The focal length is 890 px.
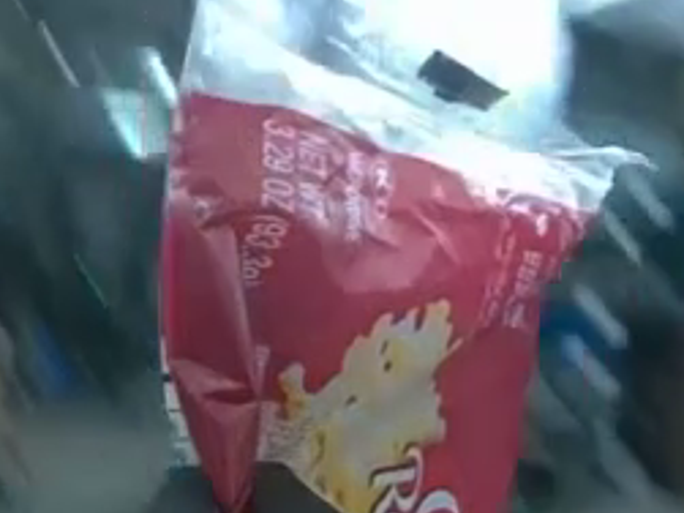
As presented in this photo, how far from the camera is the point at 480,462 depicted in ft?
0.436

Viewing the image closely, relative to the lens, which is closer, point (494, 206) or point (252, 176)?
point (252, 176)

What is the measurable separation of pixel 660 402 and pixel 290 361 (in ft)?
12.743

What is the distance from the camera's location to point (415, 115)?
0.126 m

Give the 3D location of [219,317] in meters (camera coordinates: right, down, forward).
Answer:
(-0.014, 0.007, 0.100)

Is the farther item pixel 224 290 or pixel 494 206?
pixel 494 206

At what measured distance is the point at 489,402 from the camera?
0.132m

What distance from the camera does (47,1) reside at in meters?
3.170

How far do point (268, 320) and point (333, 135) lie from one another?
0.026 m

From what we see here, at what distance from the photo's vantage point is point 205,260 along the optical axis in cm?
10.1

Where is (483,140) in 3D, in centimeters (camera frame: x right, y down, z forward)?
(1.9, -1.6, 13.2)

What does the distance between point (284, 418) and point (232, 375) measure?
0.011 metres

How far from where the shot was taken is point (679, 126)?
3.802 m

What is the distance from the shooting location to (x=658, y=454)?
12.266ft

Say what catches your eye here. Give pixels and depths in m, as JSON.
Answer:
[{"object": "red popcorn bag", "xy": [366, 339], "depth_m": 0.114}]

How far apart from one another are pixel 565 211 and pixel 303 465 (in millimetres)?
55

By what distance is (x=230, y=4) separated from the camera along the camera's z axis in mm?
117
